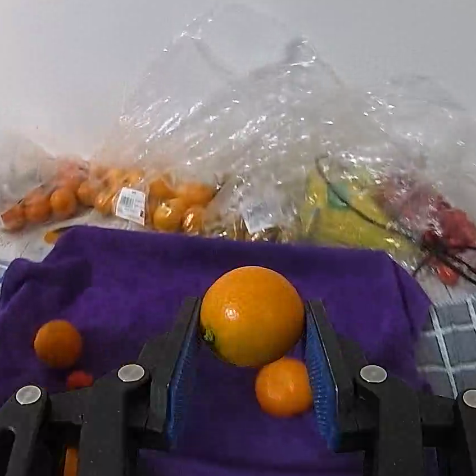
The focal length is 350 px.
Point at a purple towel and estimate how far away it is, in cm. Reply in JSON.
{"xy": [122, 285], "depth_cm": 32.0}
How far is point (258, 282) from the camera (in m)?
0.11
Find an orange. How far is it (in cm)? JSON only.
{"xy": [253, 313], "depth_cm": 10.2}
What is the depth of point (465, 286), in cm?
29.0
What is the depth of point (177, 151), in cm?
39.5
